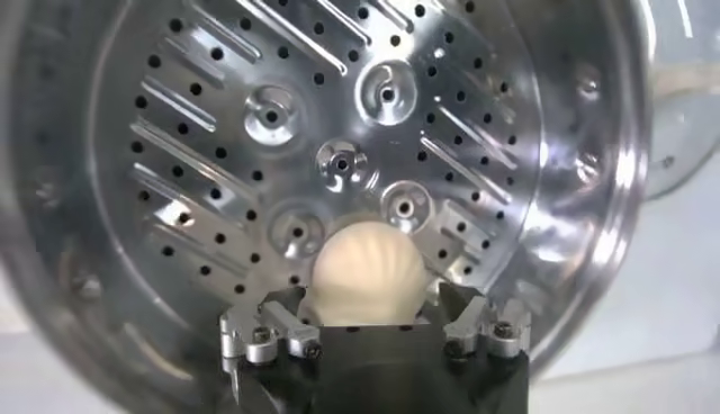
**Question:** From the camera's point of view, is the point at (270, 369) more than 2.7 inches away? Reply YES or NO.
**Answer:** YES

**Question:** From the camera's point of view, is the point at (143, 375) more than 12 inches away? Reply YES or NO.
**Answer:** NO

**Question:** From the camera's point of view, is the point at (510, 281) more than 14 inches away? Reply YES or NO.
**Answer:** NO

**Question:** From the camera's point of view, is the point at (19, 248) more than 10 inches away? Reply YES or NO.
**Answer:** NO

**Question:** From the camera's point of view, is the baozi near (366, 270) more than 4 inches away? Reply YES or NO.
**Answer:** YES

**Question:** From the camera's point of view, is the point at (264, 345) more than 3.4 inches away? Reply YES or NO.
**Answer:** YES

